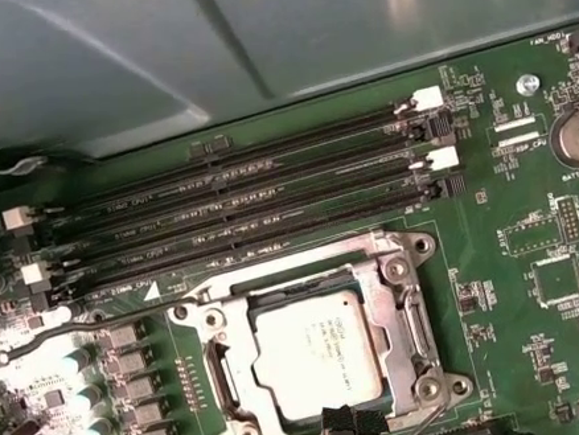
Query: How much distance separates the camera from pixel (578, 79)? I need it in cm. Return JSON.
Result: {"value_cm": 18.4}
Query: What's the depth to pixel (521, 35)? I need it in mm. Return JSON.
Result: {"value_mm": 182}
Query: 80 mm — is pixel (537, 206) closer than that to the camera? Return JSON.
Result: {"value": false}
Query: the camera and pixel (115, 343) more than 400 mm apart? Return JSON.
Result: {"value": false}
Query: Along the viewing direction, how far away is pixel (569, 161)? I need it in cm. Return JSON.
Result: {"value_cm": 18.3}
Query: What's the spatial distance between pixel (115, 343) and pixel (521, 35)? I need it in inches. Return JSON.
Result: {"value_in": 7.3}
